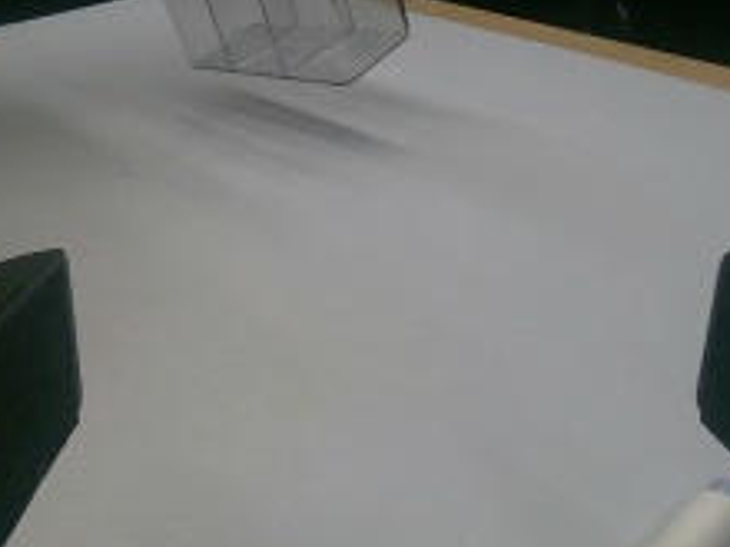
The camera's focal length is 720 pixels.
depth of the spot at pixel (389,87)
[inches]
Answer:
Roughly 18in.
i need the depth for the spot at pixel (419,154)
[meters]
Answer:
The camera is 0.39m from the spot at pixel (419,154).
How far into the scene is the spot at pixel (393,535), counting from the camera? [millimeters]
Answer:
It's 196mm away.
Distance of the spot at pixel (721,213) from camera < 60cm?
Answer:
yes
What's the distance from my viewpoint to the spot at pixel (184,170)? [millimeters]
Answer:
Looks like 373mm.
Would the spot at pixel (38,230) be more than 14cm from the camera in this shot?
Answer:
yes
